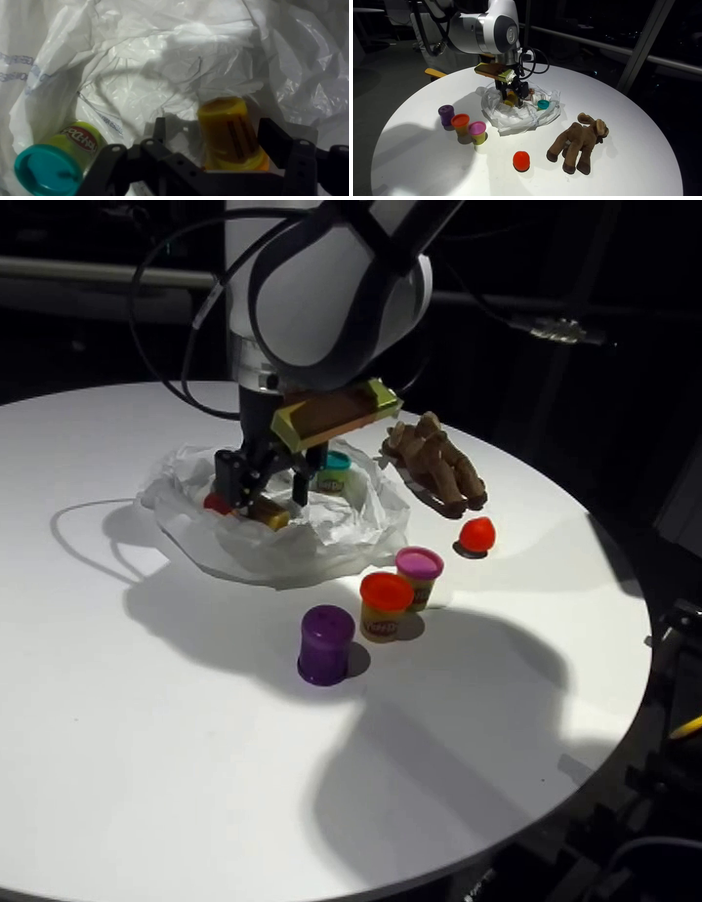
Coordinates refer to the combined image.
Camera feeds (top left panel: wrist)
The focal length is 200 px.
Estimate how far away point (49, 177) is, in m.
0.16
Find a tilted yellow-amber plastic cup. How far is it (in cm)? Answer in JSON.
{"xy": [230, 138], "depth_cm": 13.8}
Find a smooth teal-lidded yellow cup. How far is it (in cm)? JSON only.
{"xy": [58, 164], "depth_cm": 15.1}
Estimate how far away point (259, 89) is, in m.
0.14
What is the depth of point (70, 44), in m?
0.14
